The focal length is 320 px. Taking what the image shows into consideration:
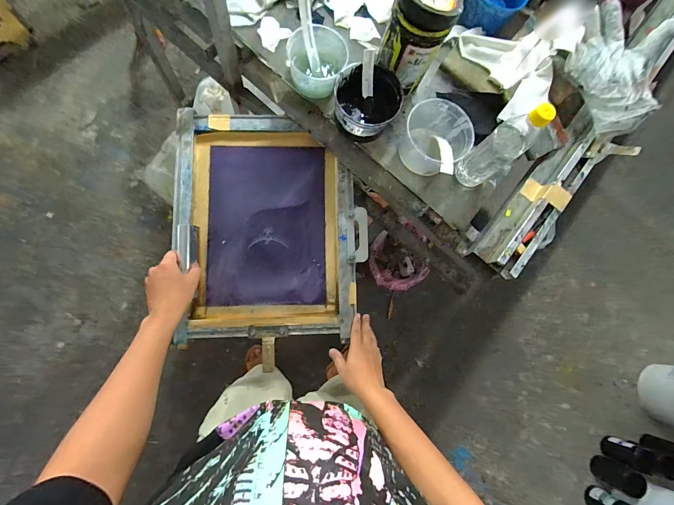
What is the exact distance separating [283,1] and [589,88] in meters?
0.682

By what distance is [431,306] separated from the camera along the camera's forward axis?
4.679 ft

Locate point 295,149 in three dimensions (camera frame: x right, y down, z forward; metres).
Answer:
(-0.098, -0.246, 0.751)

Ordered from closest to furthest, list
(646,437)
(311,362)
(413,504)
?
(413,504)
(311,362)
(646,437)

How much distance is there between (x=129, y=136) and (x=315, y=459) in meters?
1.648

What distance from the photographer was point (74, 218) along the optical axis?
4.461 feet

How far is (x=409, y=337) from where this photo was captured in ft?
4.740

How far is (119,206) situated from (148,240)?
0.183 meters

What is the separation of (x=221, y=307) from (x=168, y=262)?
20.3cm

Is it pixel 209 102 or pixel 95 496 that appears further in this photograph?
pixel 209 102

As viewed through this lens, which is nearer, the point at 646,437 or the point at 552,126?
the point at 552,126

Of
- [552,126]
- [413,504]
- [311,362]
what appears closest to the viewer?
[413,504]

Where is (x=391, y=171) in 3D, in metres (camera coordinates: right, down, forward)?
(0.116, -0.171, 0.665)

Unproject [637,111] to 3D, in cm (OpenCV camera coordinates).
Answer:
(60.4, -28.3, 63.4)

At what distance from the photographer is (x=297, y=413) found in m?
0.402

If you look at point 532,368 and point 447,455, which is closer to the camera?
point 447,455

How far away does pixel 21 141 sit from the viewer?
1.364 metres

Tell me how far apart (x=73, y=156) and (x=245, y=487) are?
169.8 centimetres

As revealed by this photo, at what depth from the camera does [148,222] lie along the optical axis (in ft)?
4.735

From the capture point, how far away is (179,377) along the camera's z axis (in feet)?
4.278

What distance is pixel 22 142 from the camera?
4.477 ft

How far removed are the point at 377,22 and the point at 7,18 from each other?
1.665 metres

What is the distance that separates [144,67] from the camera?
1.516 meters
